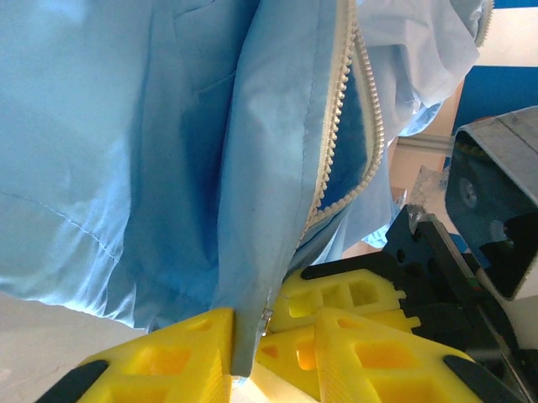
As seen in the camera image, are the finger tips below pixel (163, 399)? no
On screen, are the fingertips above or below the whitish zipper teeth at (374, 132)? below
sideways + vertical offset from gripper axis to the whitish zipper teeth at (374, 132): 1.7 inches to the right, then 1.5 inches up
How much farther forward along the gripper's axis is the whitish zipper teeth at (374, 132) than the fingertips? 2.8 inches
